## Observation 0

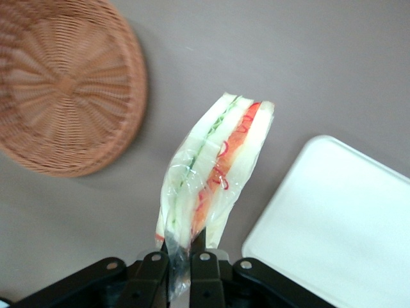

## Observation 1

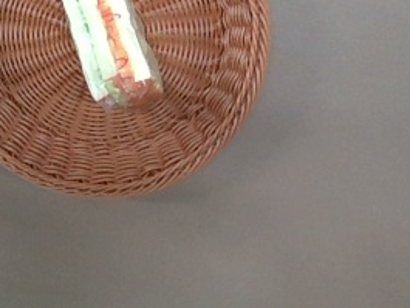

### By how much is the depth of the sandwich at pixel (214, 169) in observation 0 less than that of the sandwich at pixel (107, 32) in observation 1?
0.302 meters

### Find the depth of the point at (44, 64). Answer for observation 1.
About 0.554 meters

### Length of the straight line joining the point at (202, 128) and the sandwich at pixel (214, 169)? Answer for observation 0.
About 0.036 meters

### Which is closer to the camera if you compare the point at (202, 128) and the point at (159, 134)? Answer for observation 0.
The point at (202, 128)

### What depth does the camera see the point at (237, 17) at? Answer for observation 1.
About 0.534 meters

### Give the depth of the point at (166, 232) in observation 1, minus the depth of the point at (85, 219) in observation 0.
0.154 meters

